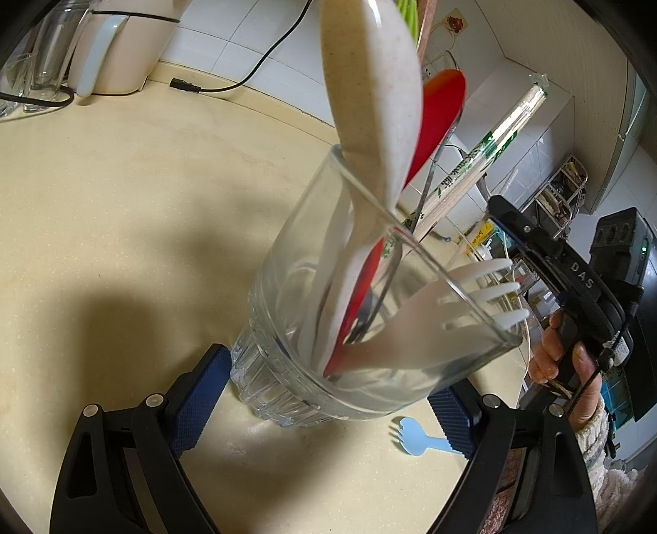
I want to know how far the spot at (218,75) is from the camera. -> 0.373 m
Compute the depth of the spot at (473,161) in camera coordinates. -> 0.095 m
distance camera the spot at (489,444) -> 0.047 m
